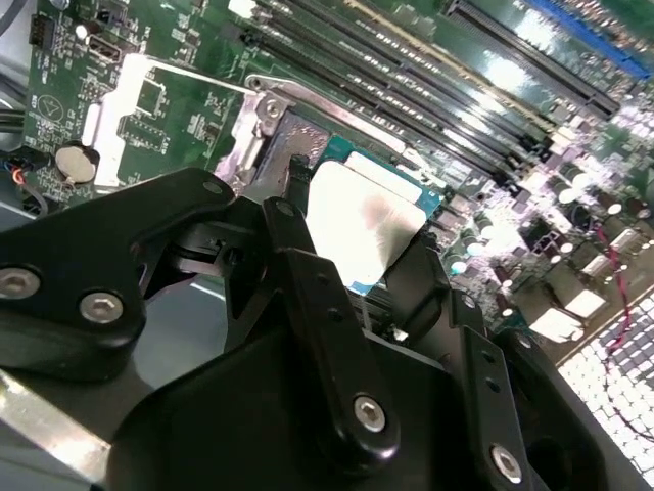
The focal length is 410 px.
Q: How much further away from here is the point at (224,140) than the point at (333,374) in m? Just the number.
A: 0.136
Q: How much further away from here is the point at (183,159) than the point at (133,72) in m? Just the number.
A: 0.062
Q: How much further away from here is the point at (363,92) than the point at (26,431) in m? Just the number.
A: 0.124
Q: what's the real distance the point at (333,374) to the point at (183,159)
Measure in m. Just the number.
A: 0.172
